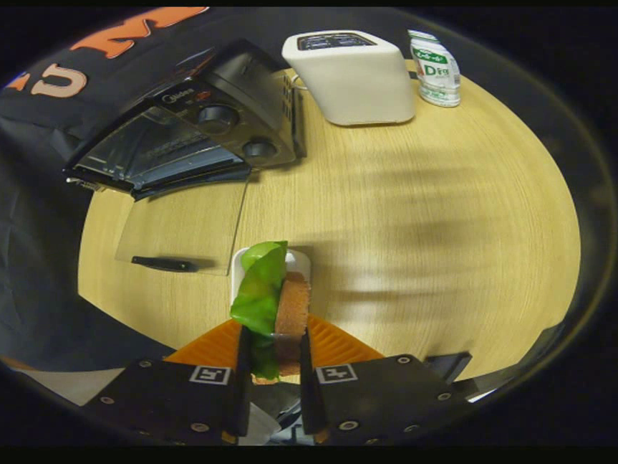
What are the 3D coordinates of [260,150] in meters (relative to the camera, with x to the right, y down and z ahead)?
(-0.050, -0.101, 0.232)

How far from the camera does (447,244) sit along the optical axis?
210 millimetres

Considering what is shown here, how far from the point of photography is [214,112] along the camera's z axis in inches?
6.45

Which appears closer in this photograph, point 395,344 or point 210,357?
point 210,357

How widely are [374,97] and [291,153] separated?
5.42 inches

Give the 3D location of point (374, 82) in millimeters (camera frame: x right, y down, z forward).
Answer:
(86, -198, 207)

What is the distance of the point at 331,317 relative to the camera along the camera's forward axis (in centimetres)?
22.9

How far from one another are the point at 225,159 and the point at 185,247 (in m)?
0.160

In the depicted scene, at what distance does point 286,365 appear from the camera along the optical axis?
4.34 inches

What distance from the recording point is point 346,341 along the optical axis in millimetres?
103

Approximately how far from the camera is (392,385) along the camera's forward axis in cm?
5.8

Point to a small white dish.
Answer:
[298, 260]

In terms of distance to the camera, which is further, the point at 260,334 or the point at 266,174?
the point at 266,174

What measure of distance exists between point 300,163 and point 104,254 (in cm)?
51.6

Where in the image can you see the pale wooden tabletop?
(418,205)

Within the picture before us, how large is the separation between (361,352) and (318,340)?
24mm

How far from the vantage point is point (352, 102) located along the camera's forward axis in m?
0.242

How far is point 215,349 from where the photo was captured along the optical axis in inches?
3.47

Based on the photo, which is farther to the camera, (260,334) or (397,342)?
(397,342)
